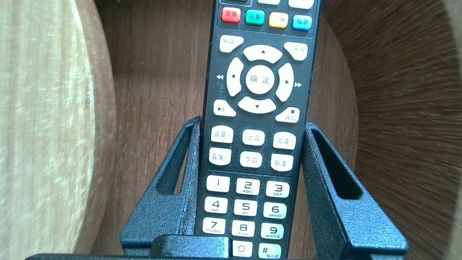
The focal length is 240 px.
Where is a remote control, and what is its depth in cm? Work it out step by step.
Pixel: (264, 31)
Edge pixels: (203, 121), (303, 131)
Span in pixels = sqrt((303 - 203)^2 + (131 - 121)^2) = 100 px
Actual span: about 4.6 cm
Depth = focal length * actual span / span in pixels = 240 * 4.6 / 100 = 11.0 cm
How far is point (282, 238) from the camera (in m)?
0.111
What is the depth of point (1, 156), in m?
0.137
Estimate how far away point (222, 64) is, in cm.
10.6
